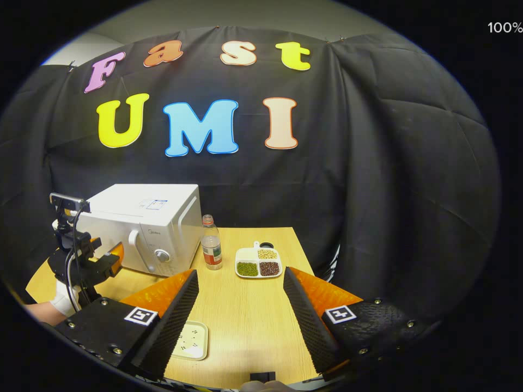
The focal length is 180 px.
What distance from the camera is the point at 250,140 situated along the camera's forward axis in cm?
77.0

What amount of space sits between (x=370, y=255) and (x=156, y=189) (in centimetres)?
95.4

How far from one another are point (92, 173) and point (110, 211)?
1.935 feet

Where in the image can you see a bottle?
(211,250)

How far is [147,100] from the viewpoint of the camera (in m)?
0.582

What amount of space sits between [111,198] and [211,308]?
20.67 inches

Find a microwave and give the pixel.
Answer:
[146, 225]

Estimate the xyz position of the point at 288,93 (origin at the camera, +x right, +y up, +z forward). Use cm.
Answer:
(15.4, 57.6, 71.6)

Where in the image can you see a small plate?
[191, 340]

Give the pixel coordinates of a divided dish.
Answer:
[259, 264]

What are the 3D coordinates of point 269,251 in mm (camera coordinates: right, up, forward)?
(33, -233, 621)

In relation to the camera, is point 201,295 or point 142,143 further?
point 142,143

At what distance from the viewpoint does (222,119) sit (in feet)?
2.332

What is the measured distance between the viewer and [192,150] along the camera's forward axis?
734 millimetres

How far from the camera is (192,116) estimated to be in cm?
67.7

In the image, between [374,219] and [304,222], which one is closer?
[374,219]

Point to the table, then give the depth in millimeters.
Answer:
(245, 315), 353 millimeters

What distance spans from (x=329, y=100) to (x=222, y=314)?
1.085m

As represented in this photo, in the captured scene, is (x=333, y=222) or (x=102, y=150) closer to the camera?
(x=102, y=150)

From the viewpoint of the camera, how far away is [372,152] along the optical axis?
61.3 centimetres

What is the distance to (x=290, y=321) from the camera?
0.336 meters

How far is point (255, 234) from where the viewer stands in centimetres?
75.1
